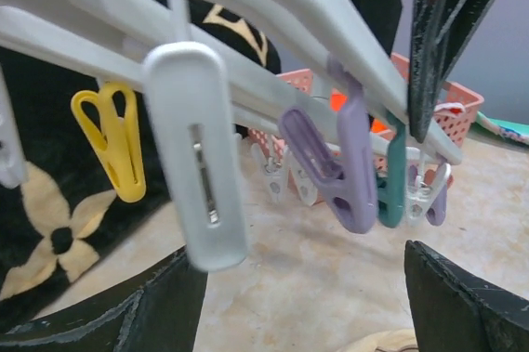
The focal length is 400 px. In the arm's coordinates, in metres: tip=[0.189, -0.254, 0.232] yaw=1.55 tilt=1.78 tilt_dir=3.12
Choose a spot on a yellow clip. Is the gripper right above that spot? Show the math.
Yellow clip: pixel (113, 141)
Spot straight below the gripper: (305, 251)
Offset right in the image ≈ -0.092 m
Offset up in the image ≈ 0.062 m
Image right, in the arm's axes = (cos(yaw), sin(yaw)) = (cos(1.55), sin(1.55)) = (0.021, 1.000)
Image up, in the arm's axes = (-sin(yaw), cos(yaw)) = (-1.000, 0.021)
Move = offset right · image right + offset up · image up = -0.092 · (0.021, 1.000) + 0.062 · (-1.000, 0.021) = (-0.064, -0.091) m
Target = tip + move = (0.189, -0.254) + (-0.064, -0.091) = (0.125, -0.345) m
Distance to move = √((-0.064)² + (-0.091)²) = 0.111 m
Lined up (within 0.02 m)? 0.111 ≥ 0.02, so no
